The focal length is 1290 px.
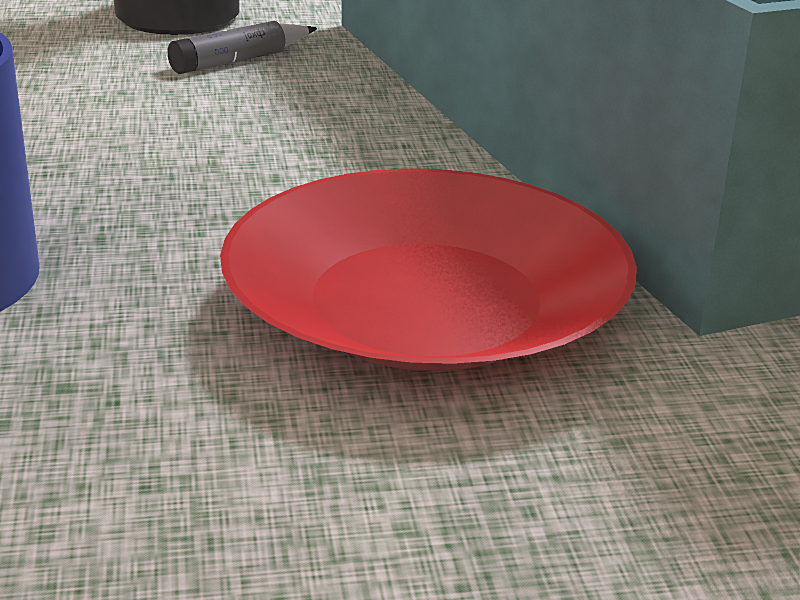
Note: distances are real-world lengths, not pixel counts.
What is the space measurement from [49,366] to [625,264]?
0.207m

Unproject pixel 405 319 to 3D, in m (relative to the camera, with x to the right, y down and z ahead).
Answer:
(0.002, 0.007, 0.467)

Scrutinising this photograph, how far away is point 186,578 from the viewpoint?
1.152ft

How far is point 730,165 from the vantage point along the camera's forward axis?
43.7 cm

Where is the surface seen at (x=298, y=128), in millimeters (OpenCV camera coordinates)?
(-50, -84, 632)

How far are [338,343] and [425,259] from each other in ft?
0.295

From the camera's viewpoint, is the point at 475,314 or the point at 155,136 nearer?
the point at 475,314

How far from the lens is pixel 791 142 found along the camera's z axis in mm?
443

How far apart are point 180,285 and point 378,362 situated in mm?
95

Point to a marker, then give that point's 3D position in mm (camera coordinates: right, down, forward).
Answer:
(233,45), at (-90, -138, 699)

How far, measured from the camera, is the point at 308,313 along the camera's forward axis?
464mm

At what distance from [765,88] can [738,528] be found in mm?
147

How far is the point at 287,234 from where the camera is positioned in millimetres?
500

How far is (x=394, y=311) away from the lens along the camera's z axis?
47.2 cm

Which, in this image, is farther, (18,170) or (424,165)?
(424,165)

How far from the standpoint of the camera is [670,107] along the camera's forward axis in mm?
463

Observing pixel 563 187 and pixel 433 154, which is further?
pixel 433 154

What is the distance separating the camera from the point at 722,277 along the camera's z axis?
0.461m
